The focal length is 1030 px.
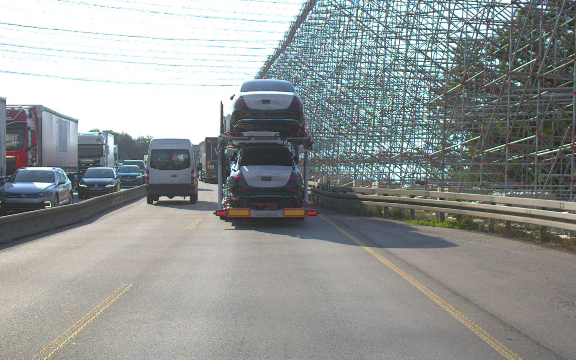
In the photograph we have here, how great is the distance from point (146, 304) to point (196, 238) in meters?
10.6

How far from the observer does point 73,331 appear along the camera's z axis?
939 cm

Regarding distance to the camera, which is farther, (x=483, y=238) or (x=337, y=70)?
(x=337, y=70)

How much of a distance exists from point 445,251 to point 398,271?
3.65 metres

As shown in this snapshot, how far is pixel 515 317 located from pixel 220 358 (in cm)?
365

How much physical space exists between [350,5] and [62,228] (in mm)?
45843

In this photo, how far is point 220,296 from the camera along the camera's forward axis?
11984mm

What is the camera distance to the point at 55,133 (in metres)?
43.7

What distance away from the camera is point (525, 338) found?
9179 mm

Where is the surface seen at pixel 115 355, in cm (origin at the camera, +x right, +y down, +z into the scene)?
(-136, 143, 821)

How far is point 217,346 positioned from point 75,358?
4.18 ft

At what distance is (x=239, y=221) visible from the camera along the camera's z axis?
28496 mm

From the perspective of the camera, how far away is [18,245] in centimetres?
1980

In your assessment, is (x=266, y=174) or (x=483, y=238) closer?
(x=483, y=238)

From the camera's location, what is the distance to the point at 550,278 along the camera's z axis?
1423 cm

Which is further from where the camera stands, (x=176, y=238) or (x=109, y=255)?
(x=176, y=238)

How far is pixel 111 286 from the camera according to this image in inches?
518

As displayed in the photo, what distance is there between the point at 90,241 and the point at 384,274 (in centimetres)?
805

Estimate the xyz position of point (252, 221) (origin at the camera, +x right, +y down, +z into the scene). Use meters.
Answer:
(-0.93, 1.24, 28.56)

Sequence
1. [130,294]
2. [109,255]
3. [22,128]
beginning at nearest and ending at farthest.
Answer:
[130,294] < [109,255] < [22,128]

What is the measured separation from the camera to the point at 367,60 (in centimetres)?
6499

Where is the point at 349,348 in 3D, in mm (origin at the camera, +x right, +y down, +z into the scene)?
(539, 1447, 8717)

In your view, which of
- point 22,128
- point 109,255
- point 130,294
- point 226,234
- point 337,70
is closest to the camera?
point 130,294
